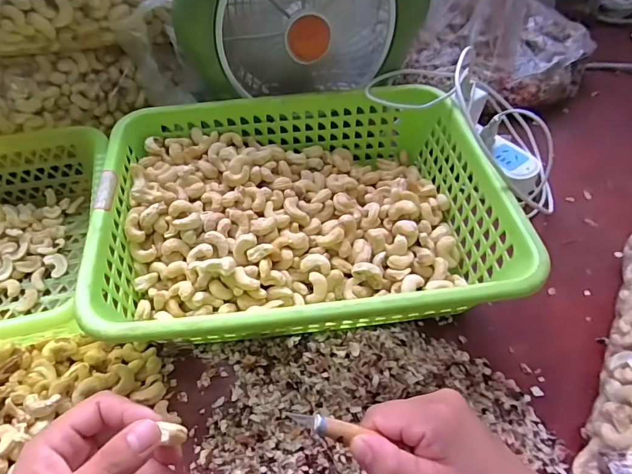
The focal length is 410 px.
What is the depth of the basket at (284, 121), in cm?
39.1
